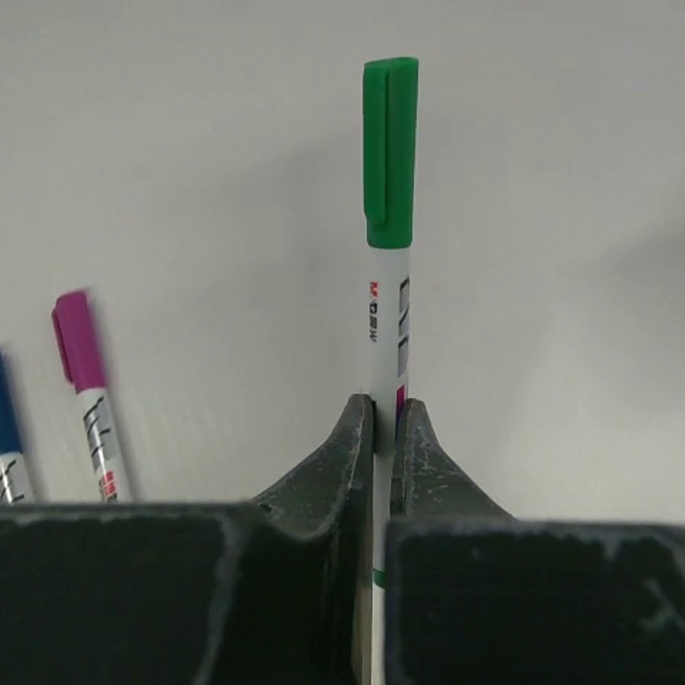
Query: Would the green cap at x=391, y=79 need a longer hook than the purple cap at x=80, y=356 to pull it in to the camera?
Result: no
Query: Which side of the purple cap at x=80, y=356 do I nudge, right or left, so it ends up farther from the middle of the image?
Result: right
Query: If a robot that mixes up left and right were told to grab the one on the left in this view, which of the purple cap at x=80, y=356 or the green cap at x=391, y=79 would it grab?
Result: the green cap
